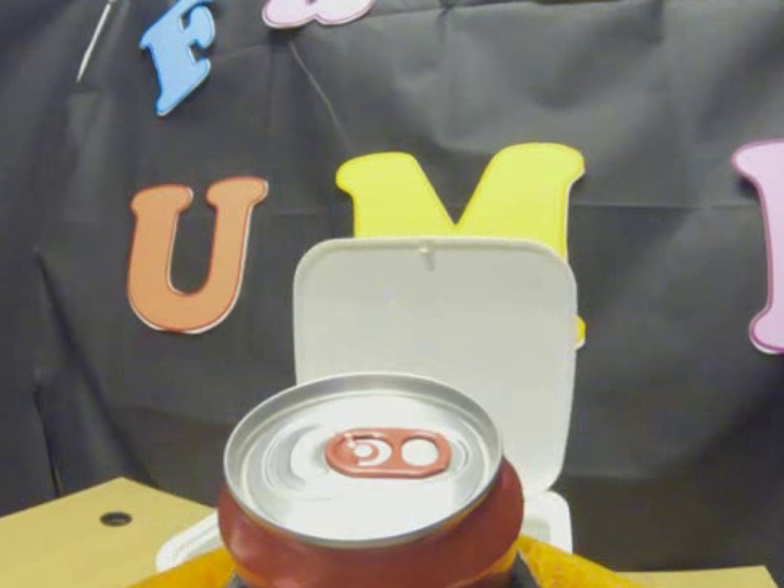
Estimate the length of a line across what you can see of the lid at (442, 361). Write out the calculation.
Real span ≈ 19.9 cm
Opposite edges: (294, 351), (573, 370)
Span in pixels = √((573 − 294)² + (370 − 351)²) = 280 px
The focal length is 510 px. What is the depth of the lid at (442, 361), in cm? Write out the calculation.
Distance = focal length × real span / span in pixels = 510 × 19.9 / 280 = 36.2 cm
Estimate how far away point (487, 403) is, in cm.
33.6
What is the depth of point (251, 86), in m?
0.847
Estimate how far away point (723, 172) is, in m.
0.543
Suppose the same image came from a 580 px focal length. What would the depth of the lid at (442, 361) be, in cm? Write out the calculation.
Distance = focal length × real span / span in pixels = 580 × 19.9 / 280 = 41.2 cm
